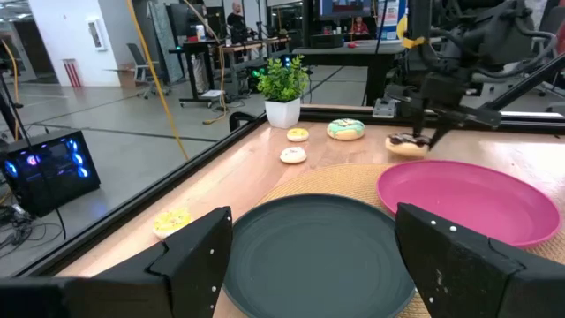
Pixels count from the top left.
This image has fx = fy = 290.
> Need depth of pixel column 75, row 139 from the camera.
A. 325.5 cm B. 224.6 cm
B
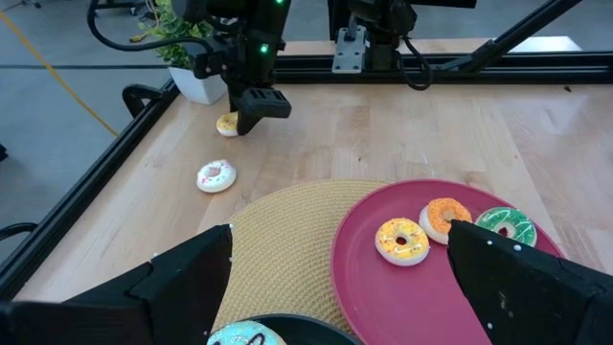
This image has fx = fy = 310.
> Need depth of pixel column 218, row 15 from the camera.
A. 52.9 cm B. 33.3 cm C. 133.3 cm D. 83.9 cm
B
